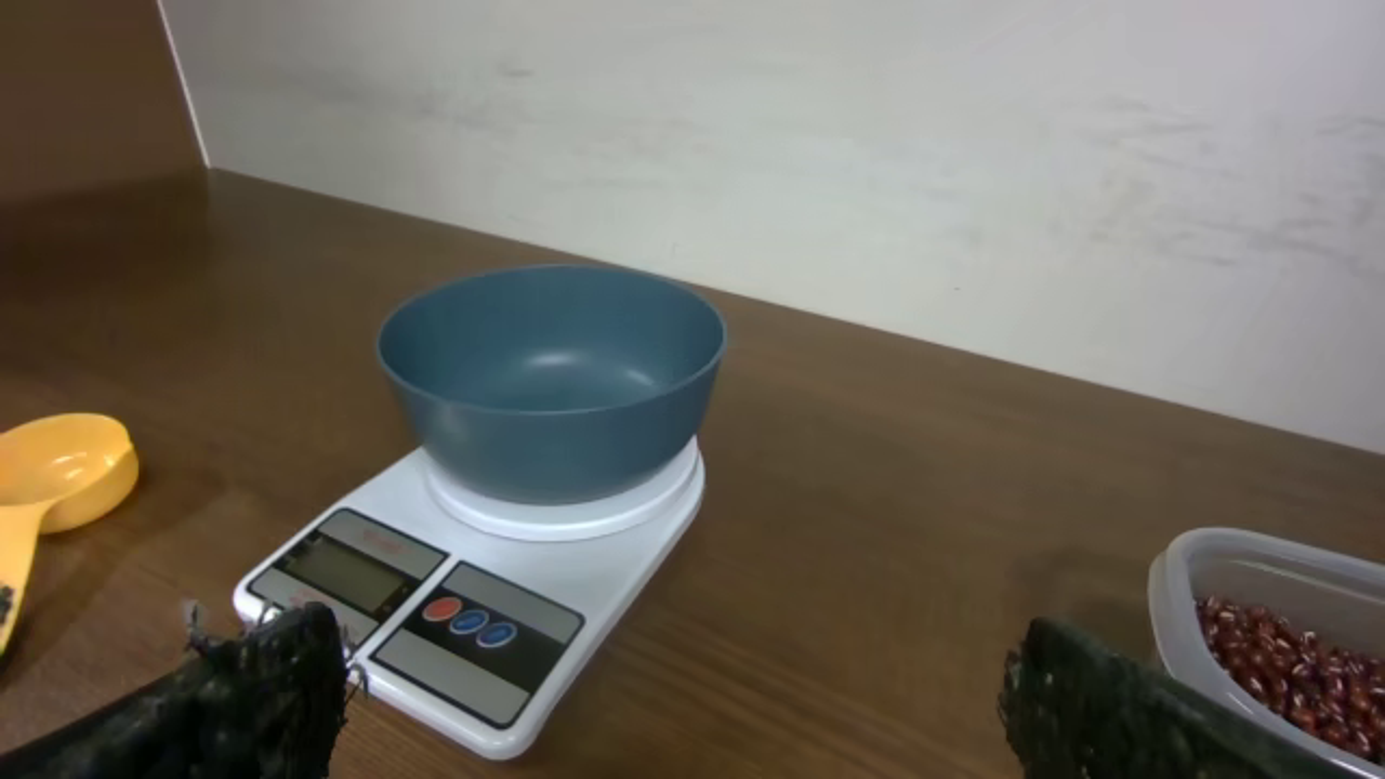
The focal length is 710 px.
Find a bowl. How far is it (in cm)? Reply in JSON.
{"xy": [550, 360], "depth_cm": 42.4}
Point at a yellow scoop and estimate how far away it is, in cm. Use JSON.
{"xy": [70, 466], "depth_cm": 36.2}
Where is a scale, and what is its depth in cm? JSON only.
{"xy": [479, 587], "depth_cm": 30.4}
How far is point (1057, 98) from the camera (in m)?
0.498
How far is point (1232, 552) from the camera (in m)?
0.281
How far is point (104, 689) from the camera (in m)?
0.274
